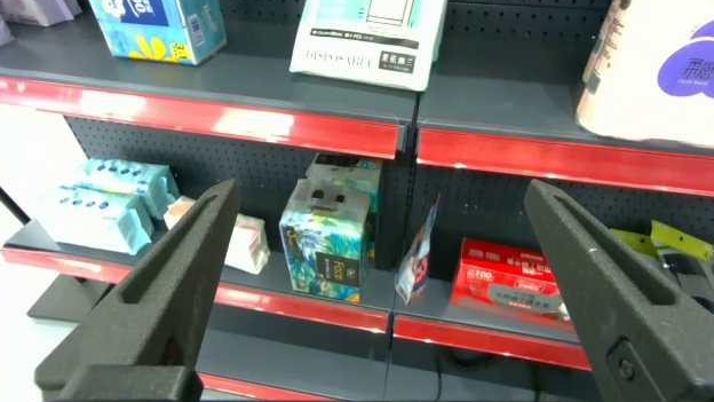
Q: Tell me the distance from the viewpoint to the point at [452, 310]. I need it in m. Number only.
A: 0.692
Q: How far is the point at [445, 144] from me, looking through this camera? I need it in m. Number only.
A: 0.421
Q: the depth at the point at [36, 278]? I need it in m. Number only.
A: 1.317
